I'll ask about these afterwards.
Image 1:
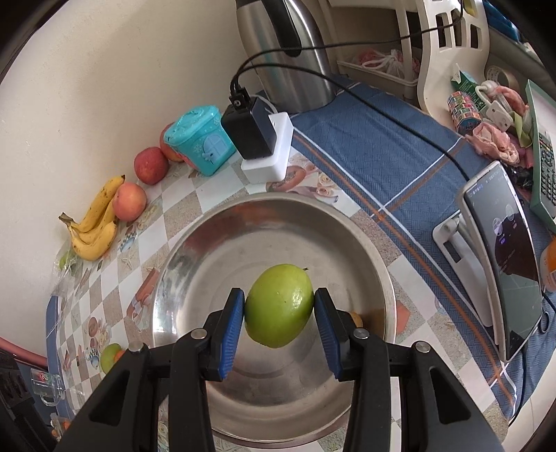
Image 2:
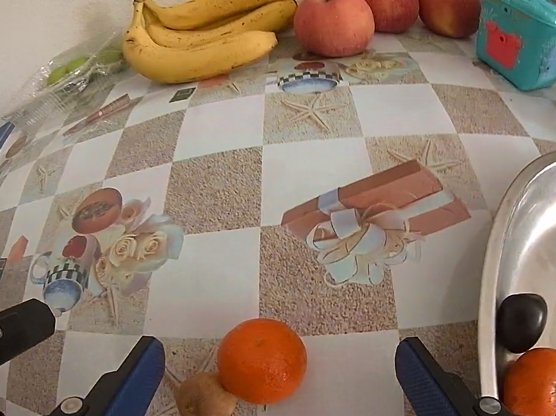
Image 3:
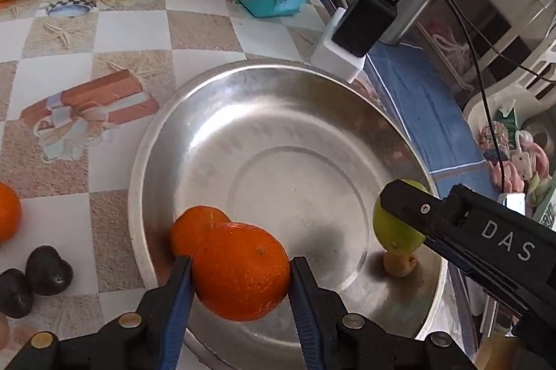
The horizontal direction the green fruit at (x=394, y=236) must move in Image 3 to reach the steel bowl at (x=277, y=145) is left.
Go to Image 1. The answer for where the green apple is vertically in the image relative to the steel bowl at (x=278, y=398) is up.
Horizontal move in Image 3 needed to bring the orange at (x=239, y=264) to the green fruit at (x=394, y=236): right.
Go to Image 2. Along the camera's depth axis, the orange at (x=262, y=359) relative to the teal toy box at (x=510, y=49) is closer.
